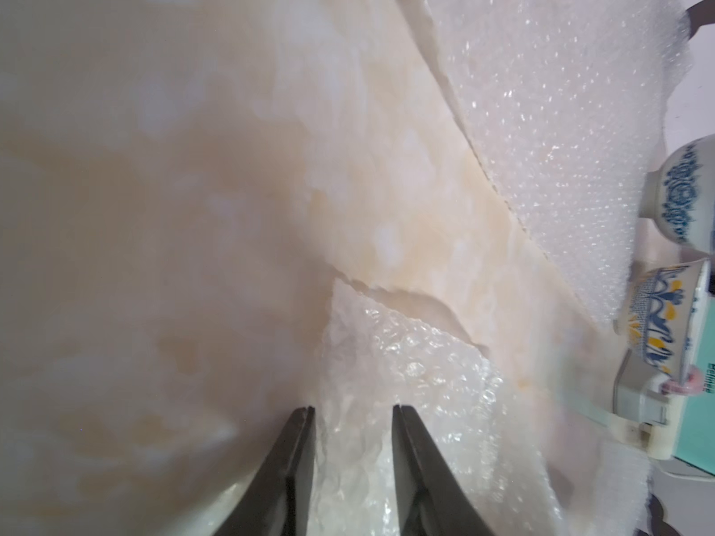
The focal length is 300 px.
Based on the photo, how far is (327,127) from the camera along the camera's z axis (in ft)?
0.287

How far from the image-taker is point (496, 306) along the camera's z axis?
0.163 meters

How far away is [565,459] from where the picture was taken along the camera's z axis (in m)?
0.274

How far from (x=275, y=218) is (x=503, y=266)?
129mm

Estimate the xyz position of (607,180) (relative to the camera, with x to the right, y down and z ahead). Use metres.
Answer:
(0.199, -0.066, 0.243)

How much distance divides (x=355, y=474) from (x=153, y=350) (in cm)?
8.3

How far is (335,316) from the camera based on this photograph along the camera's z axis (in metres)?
0.098

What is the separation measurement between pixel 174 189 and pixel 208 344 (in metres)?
0.036

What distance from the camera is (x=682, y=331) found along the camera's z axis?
27.1 centimetres

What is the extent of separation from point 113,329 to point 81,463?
0.089 feet

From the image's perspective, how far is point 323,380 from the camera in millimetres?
98

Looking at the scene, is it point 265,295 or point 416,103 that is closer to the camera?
point 265,295

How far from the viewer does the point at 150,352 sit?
2.65 inches

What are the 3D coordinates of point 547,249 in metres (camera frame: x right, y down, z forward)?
(0.119, -0.011, 0.193)

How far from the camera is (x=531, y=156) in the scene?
0.534 feet

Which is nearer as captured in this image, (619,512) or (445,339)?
(445,339)

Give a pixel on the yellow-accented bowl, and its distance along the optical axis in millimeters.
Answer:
(660, 315), 284 millimeters

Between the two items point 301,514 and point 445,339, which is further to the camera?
point 445,339
